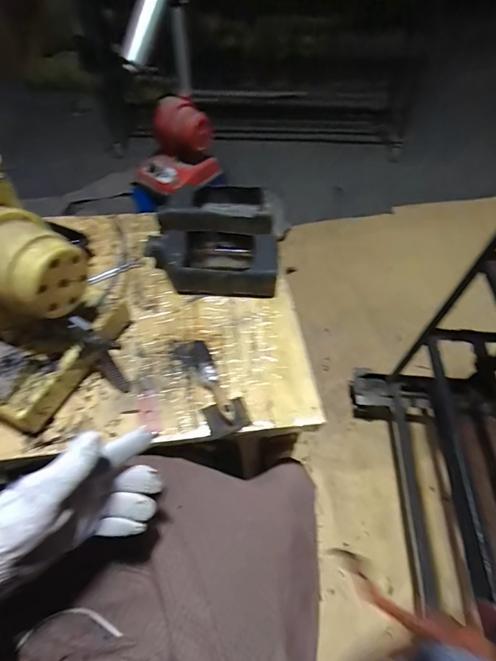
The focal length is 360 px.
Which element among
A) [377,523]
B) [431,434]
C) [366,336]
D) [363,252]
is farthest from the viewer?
[363,252]

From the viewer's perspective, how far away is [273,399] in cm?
51.0

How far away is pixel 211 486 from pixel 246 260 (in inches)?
15.37

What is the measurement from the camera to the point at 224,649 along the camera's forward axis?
0.347 metres

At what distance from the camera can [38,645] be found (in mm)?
340

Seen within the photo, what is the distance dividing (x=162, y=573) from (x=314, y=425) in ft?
0.825

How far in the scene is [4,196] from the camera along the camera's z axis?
1.344 feet

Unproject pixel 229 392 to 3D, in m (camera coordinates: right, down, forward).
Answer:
(-0.027, 0.089, 0.512)

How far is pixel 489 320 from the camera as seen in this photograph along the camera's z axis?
2.437 feet

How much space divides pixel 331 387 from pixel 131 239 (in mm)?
718

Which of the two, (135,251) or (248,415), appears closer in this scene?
(248,415)

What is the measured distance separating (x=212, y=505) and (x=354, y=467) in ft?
2.005

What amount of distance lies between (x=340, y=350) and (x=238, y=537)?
0.826 meters

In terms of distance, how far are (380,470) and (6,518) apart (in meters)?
0.901

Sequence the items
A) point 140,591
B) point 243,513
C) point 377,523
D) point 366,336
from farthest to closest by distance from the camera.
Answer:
point 366,336 → point 377,523 → point 243,513 → point 140,591

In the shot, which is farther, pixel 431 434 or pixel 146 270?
pixel 431 434

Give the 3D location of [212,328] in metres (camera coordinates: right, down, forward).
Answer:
(-0.059, -0.003, 0.584)

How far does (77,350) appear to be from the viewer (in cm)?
47.8

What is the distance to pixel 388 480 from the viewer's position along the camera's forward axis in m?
0.924

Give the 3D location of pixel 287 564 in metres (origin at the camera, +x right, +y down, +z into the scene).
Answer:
(0.047, 0.278, 0.421)

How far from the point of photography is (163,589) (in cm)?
37.0

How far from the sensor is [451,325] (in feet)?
2.507

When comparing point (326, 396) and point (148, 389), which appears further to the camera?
point (326, 396)
